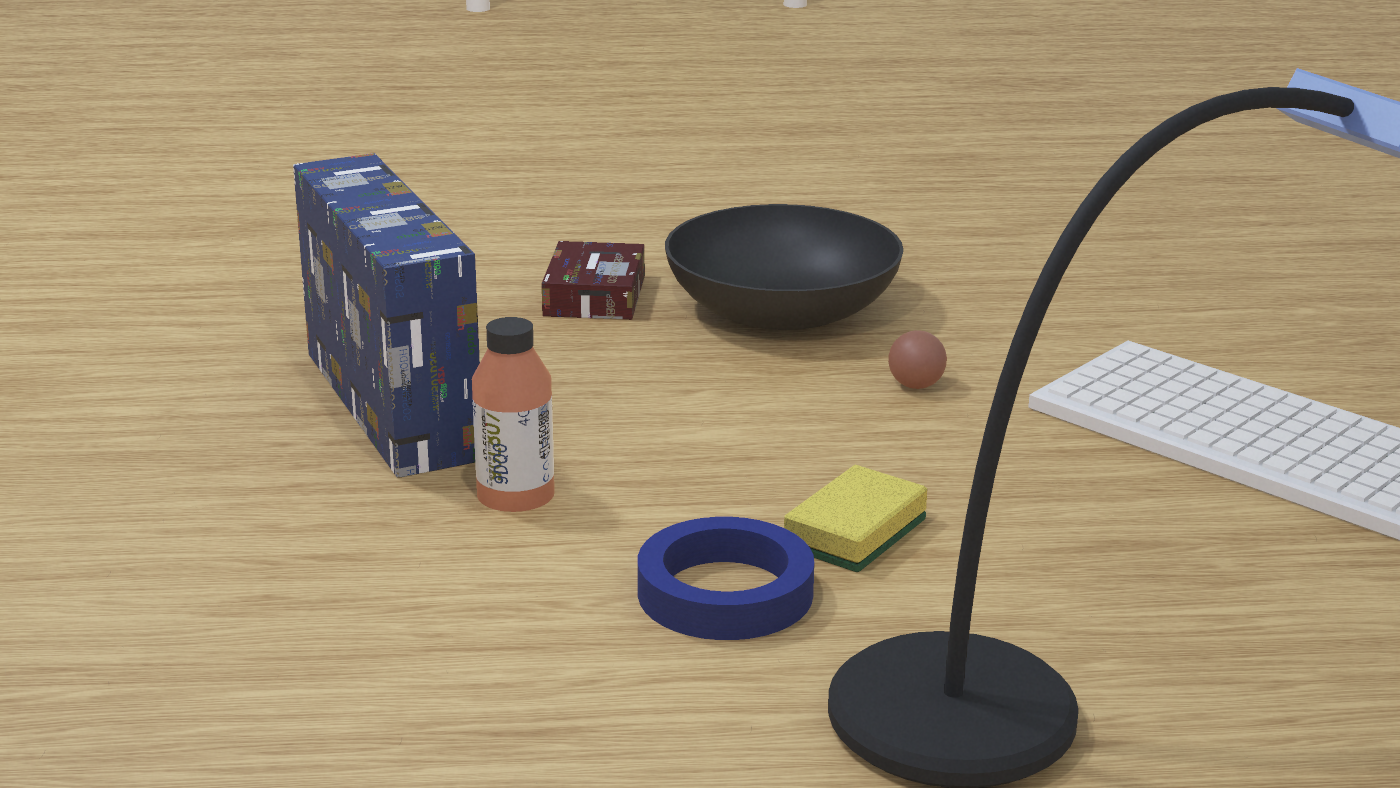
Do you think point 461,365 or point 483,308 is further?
point 483,308

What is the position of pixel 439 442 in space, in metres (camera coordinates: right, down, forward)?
(-0.176, 0.033, 1.414)

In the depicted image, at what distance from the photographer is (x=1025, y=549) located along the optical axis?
1.329 meters

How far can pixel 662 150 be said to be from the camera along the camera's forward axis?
203.0 centimetres

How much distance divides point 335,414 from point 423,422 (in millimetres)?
123

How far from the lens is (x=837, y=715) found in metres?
1.135

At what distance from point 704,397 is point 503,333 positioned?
0.785 feet

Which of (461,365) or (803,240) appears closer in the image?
(461,365)

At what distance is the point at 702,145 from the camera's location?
2.045 metres

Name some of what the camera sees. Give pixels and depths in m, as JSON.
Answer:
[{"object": "box", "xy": [389, 311], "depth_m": 1.360}, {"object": "ball", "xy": [917, 359], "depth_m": 1.518}]

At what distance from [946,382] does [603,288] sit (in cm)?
28.4

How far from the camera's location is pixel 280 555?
51.85 inches

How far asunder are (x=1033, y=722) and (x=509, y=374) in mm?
413

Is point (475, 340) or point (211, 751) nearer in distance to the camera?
point (211, 751)

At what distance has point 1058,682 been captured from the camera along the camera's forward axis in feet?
3.800

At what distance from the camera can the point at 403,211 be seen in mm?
1438

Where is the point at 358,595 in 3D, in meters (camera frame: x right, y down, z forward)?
(-0.208, 0.122, 1.273)

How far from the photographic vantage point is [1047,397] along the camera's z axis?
149.9cm
